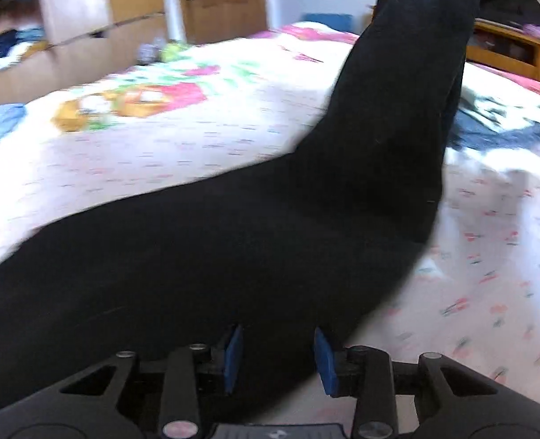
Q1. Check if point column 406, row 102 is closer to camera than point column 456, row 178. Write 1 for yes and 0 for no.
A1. 1

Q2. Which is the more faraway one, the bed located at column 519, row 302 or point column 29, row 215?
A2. point column 29, row 215

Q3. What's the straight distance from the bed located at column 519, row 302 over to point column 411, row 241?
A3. 9.2 cm

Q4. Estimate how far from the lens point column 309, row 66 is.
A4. 69.6 cm

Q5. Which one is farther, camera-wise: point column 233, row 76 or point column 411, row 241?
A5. point column 233, row 76

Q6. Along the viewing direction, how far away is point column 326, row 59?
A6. 75.6 cm

